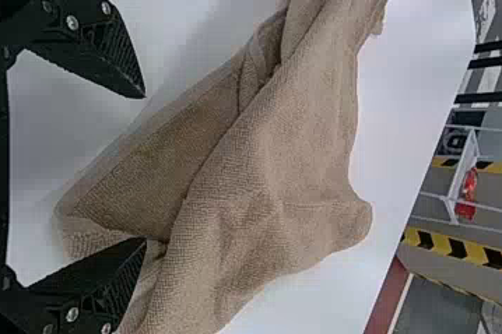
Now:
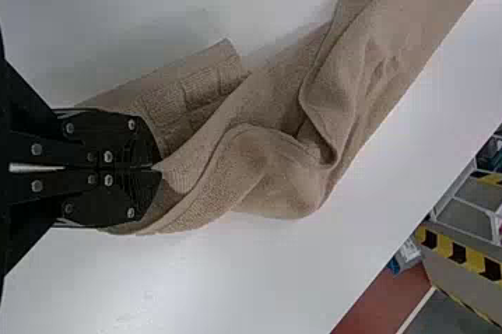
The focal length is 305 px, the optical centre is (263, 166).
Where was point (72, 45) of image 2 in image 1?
out of view
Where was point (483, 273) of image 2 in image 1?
[451, 253]
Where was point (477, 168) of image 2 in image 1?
hidden
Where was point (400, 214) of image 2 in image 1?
[368, 269]
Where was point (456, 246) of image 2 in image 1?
[422, 234]
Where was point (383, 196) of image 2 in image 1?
[347, 262]
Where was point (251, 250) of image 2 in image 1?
out of view
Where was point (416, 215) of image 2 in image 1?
[383, 262]
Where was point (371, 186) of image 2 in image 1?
[332, 259]
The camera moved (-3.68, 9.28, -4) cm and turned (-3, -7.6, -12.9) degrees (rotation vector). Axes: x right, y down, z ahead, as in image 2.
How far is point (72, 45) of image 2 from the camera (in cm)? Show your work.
Match in image 1: out of view, so can't triangulate
Depth by eye ≈ 21.1 cm
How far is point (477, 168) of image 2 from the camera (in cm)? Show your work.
Match in image 1: hidden, so can't triangulate
Depth by eye ≈ 230.9 cm
